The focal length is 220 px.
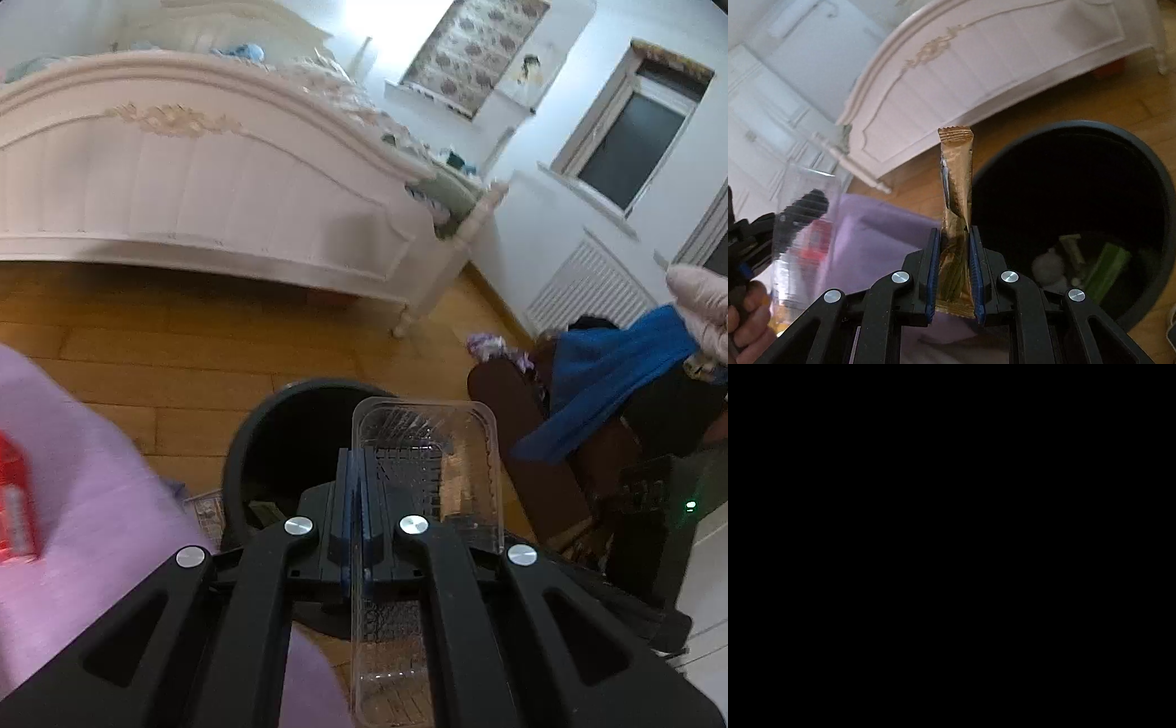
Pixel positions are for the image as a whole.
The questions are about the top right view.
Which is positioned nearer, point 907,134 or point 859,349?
point 859,349

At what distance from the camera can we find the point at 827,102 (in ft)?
8.126

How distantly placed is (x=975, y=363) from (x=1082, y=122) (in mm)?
381

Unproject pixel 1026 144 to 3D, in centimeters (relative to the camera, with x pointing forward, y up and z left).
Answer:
(29.8, 5.3, -10.7)

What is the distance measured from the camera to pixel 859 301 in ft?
0.230

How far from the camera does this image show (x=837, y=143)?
1.285 metres

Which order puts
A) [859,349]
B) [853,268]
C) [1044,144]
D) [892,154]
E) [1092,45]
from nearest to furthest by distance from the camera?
1. [859,349]
2. [853,268]
3. [1044,144]
4. [1092,45]
5. [892,154]

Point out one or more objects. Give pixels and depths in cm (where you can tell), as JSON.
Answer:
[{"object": "bin", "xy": [1161, 195]}, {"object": "blurred clear tray", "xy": [803, 231]}, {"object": "green packet", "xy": [1107, 262], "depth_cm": 30.6}, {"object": "gold snack wrapper", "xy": [955, 174], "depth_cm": 12.9}]

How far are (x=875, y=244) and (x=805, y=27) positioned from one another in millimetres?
3332

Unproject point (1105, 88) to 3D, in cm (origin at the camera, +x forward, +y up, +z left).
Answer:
(77.7, 44.1, -72.5)

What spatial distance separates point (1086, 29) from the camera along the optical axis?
22.61 inches

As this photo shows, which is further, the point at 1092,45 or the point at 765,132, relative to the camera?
the point at 765,132

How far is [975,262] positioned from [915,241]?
23.4cm

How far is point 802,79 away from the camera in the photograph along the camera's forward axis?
2.191 m

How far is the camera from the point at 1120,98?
27.40 inches

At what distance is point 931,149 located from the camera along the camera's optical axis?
5.031 feet

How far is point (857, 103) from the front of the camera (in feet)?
3.217

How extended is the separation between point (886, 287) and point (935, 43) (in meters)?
0.890
